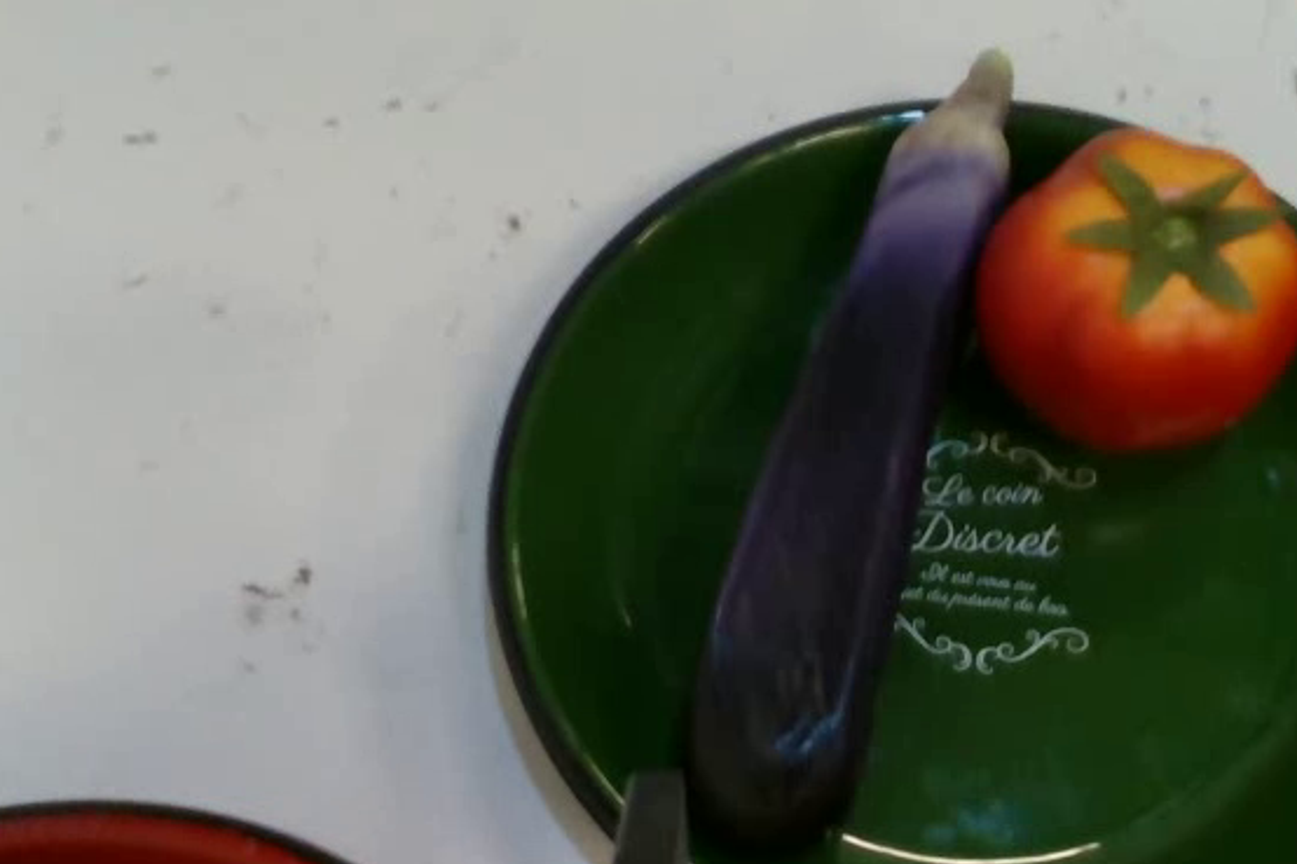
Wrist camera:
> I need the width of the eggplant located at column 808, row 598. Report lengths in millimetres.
34 millimetres
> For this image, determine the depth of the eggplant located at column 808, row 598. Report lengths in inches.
12.1 inches
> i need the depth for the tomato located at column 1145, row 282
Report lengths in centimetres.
31.1 centimetres
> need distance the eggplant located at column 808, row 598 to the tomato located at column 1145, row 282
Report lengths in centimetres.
10.1 centimetres
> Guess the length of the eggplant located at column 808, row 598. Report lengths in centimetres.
18.5 centimetres
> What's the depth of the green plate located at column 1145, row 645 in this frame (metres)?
0.340 metres
